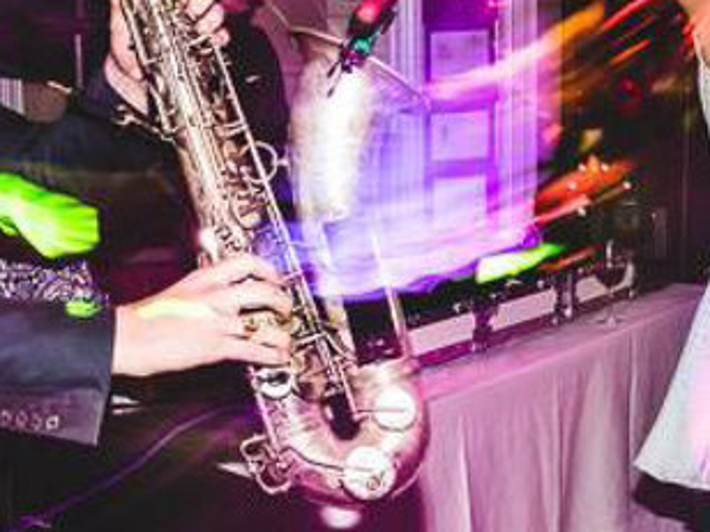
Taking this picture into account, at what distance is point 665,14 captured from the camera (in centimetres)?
664

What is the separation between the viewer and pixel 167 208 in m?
3.45

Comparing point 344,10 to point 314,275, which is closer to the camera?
point 314,275

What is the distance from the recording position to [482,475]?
316 cm

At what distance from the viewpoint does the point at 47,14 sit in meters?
3.09

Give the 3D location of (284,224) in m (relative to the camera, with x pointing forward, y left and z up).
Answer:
(2.01, 0.12, 0.07)

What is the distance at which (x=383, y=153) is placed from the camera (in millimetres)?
5382

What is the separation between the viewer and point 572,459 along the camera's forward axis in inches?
139

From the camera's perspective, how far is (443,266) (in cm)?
360

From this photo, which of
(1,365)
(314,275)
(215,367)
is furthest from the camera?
(215,367)

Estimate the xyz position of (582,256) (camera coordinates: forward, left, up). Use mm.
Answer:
(3888, -664, 36)

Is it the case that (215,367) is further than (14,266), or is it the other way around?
(215,367)

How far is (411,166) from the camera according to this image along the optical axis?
551cm

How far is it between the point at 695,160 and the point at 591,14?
161cm

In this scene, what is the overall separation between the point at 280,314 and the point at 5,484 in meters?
0.65

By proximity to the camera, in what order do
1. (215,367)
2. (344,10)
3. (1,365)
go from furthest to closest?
(344,10) > (215,367) > (1,365)

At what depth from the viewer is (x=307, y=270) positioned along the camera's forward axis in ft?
6.77

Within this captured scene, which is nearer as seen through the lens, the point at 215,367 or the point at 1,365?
the point at 1,365

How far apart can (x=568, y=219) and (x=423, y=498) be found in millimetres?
1331

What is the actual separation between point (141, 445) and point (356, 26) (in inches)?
37.0

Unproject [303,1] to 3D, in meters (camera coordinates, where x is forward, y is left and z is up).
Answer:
(5.11, 0.22, 1.11)

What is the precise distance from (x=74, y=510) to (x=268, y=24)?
10.0ft

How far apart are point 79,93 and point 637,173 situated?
3.08 meters
